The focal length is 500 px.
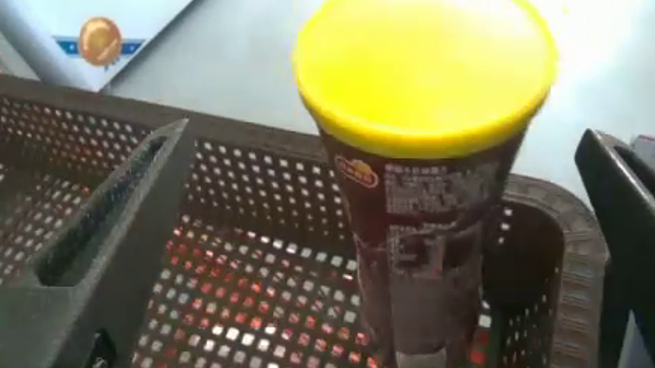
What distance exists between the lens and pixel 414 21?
152 millimetres

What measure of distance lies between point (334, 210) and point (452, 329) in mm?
111

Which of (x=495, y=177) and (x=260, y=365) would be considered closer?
(x=495, y=177)

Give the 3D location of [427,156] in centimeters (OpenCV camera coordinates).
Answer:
(2.7, -0.8, 13.2)

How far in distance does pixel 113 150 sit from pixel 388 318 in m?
0.229

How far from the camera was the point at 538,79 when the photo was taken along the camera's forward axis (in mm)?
131

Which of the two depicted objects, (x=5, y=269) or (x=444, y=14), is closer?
(x=444, y=14)

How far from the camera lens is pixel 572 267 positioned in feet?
0.760

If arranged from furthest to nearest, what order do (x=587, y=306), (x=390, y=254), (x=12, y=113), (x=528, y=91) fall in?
(x=12, y=113) > (x=587, y=306) > (x=390, y=254) > (x=528, y=91)

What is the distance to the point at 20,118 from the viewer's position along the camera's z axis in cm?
36.7

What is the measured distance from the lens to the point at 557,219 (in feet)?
0.807

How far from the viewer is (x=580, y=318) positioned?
0.218 metres

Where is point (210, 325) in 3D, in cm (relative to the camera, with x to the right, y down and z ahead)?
(-7.2, 8.8, 31.6)

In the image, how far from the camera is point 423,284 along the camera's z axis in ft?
0.615

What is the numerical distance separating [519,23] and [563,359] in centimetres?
14.6

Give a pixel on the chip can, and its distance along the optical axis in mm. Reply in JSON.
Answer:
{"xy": [424, 195], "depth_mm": 146}

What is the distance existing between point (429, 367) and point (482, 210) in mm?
125

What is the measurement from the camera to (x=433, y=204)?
0.489 feet
